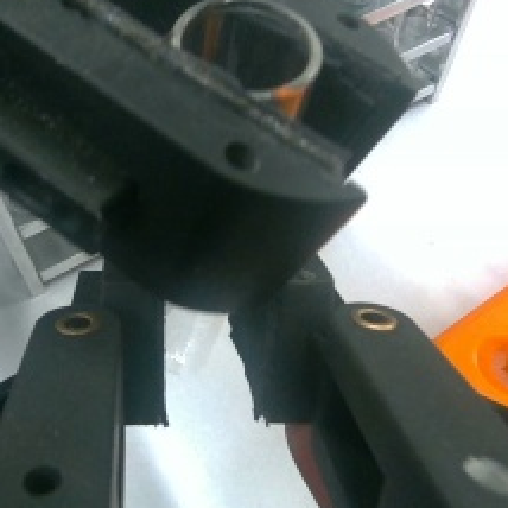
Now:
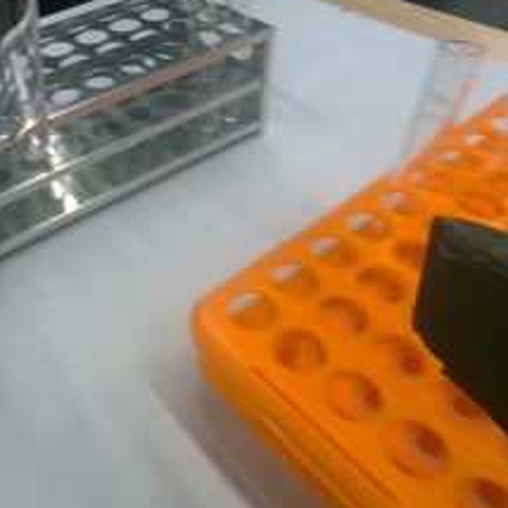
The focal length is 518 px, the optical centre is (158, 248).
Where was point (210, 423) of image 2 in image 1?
hidden
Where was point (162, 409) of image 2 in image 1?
hidden
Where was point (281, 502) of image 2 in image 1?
out of view
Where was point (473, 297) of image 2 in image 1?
on the gripper
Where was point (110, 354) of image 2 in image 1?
hidden
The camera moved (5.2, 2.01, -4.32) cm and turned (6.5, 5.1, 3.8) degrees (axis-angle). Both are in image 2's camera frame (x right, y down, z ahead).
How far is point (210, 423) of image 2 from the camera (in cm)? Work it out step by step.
In image 1: hidden, so can't triangulate
Depth ≈ 20.9 cm
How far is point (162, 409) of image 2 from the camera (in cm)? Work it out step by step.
In image 1: hidden, so can't triangulate
Depth ≈ 21.4 cm
